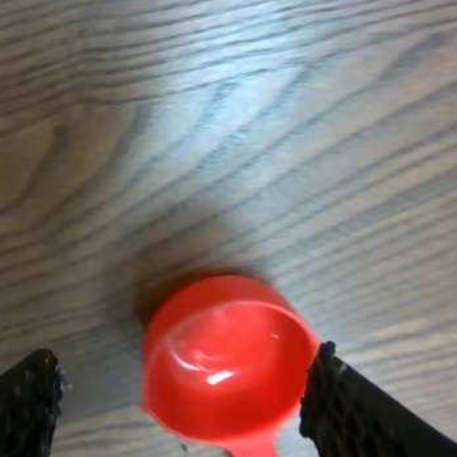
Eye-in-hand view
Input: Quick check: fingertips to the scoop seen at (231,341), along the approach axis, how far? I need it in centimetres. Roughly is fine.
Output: 6 centimetres
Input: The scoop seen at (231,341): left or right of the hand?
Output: right
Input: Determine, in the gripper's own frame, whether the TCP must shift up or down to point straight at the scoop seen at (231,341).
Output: down
